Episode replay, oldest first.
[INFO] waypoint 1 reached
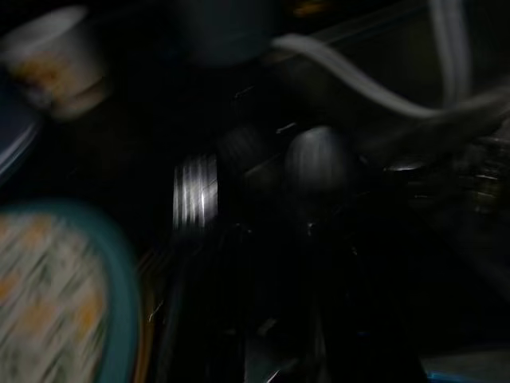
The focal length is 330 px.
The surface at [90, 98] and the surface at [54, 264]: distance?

21.7 cm

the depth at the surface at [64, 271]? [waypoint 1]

18.4 cm

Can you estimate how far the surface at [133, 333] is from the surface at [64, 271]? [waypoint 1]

6.2 cm

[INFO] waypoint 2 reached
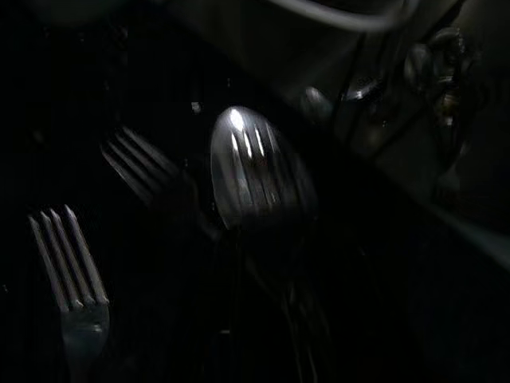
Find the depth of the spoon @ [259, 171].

12.7 cm

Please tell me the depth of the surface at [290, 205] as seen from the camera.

12.2 cm

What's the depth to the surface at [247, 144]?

13.1 cm

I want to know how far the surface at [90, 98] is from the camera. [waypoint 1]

34.4 cm

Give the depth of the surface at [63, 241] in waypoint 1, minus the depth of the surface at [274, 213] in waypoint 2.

7.8 cm

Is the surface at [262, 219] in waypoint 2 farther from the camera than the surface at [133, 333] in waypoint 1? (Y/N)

N

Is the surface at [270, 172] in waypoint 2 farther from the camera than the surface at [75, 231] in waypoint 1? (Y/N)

N

